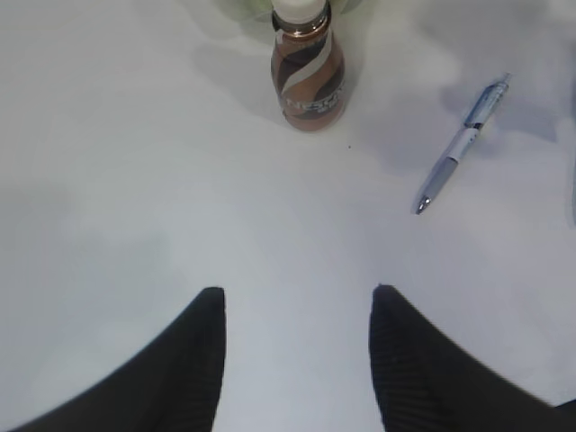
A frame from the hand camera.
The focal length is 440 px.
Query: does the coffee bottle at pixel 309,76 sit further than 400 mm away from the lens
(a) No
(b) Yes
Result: (a)
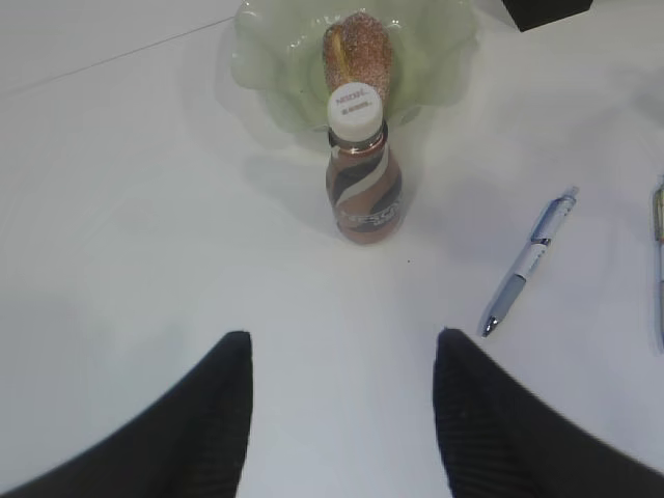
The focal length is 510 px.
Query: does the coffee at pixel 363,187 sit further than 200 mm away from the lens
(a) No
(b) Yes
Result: (b)
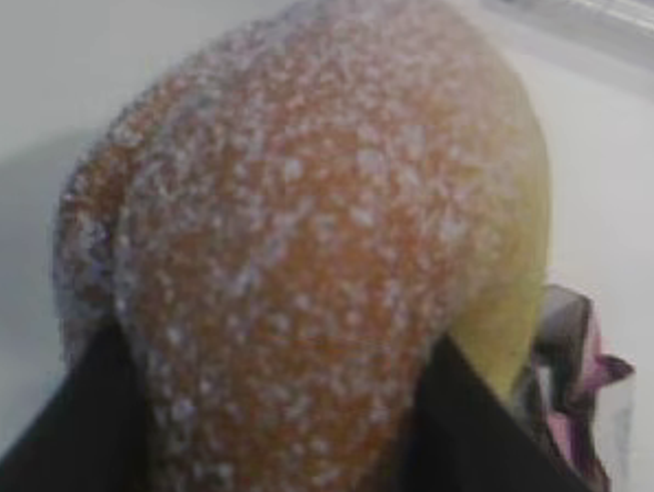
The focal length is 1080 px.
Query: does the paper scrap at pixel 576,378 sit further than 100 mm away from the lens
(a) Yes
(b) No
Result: (a)
